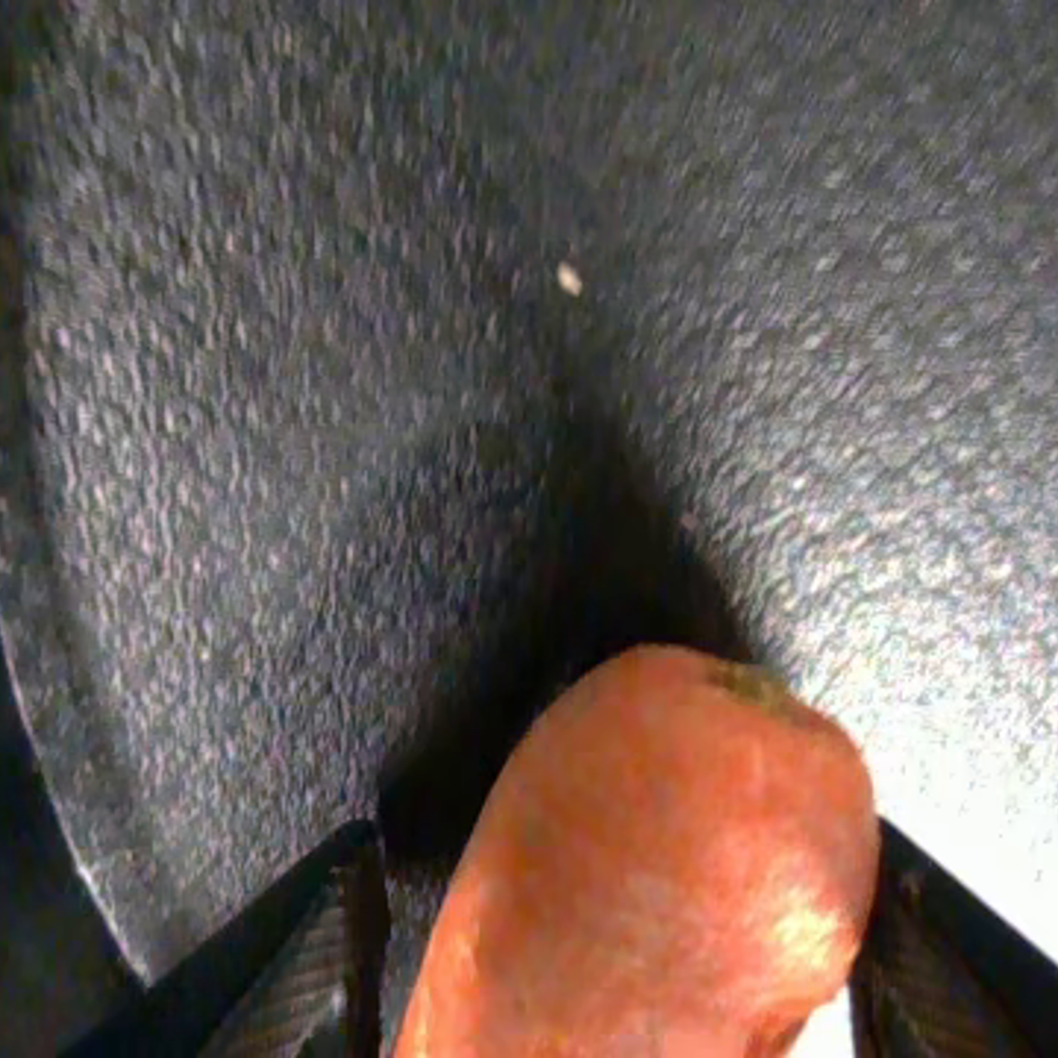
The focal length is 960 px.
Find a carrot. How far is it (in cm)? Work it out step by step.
Location: (662, 886)
Edge pixels: (478, 832), (857, 949)
Apparent size = √((857 - 478)² + (949 - 832)²) = 397 px
Physical size ≈ 3.2 cm
Depth = focal length × physical size / apparent size = 960 × 3.2 / 397 = 7.7 cm
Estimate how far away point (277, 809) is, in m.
0.096
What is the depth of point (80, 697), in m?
0.087
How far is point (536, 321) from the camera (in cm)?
7.9
